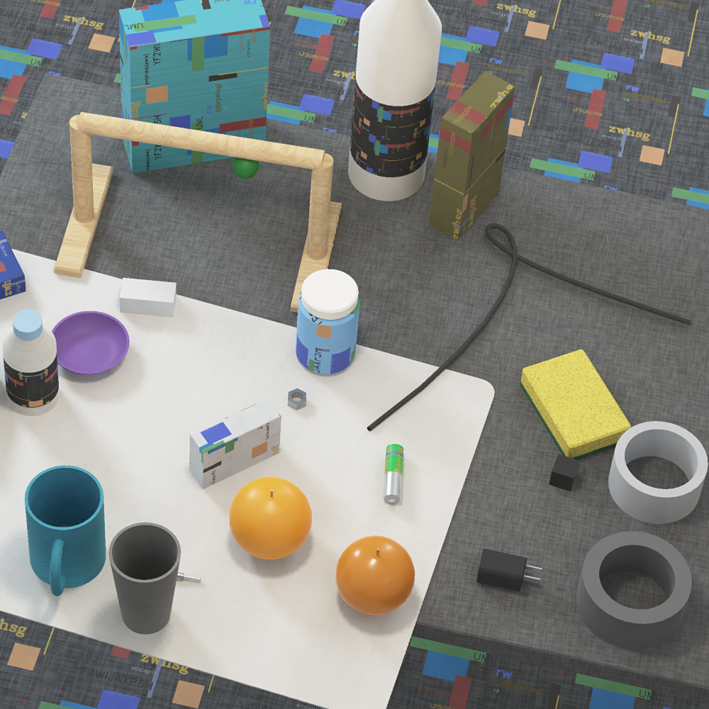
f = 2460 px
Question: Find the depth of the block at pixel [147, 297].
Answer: I'd estimate 2.65 meters.

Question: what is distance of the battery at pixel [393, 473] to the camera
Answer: Maybe 2.54 meters.

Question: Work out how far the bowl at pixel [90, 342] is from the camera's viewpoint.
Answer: The camera is 2.64 meters from the bowl at pixel [90, 342].

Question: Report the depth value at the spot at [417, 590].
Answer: Estimated at 2.47 meters.

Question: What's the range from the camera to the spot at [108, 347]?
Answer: Roughly 2.64 meters.

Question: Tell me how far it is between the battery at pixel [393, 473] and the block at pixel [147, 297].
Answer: 0.34 meters

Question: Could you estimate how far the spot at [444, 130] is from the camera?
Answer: Depth: 2.65 meters.

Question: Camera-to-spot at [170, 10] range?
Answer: I'd estimate 2.68 meters.

